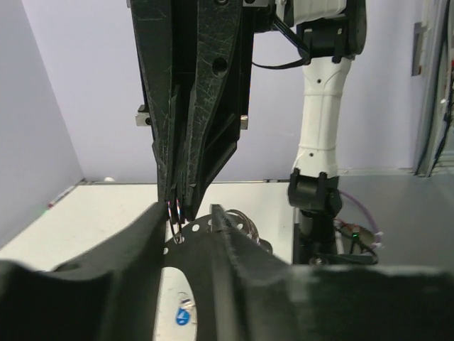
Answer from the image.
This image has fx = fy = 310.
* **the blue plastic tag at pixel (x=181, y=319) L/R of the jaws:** Left
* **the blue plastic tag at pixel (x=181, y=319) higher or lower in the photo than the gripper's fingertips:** Lower
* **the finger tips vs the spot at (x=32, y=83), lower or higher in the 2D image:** Lower
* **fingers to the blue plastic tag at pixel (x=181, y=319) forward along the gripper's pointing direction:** 0.049 metres
